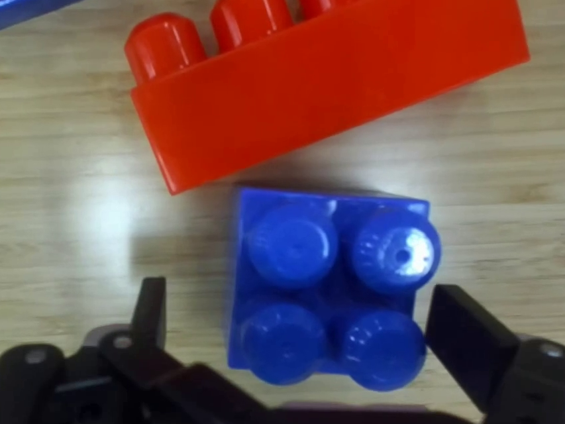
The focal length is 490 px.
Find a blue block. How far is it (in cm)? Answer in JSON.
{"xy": [338, 252], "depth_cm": 15.5}
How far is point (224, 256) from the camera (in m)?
0.204
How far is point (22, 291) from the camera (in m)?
0.205
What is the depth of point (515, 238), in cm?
20.3
